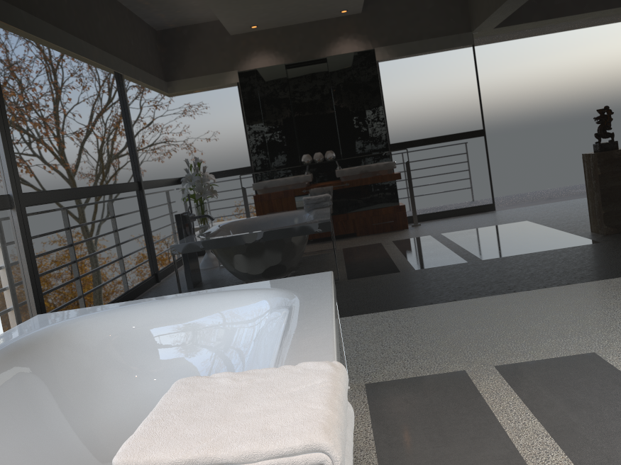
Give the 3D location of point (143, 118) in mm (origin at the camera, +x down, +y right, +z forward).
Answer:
(-698, -1022, 3836)

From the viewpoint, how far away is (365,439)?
2191 mm

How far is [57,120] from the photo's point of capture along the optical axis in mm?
3855

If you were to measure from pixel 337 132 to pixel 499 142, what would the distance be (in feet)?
3.21

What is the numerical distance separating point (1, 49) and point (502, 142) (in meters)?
3.10

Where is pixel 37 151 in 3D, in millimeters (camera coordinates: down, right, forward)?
(-504, -1691, 3879)

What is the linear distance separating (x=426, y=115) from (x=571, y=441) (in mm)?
2277

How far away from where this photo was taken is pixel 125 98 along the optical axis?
3828 millimetres

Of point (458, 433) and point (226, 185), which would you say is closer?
point (458, 433)

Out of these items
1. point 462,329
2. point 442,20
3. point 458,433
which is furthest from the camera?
point 442,20

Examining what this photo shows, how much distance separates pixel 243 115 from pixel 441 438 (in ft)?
7.75

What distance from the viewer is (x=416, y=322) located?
356 centimetres

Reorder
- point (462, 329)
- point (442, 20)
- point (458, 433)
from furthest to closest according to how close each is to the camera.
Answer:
1. point (442, 20)
2. point (462, 329)
3. point (458, 433)

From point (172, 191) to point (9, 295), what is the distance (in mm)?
4268

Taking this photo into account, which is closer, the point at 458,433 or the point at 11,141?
the point at 458,433

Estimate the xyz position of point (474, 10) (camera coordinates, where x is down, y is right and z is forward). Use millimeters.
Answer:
(-1312, 967, 3713)

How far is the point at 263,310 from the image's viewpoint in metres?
2.44

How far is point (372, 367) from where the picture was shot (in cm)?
293

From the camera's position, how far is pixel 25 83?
3.83 metres

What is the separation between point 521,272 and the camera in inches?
153

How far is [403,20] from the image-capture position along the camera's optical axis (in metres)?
3.73

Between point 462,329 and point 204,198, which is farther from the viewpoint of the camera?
point 204,198

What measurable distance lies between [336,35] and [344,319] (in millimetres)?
1719
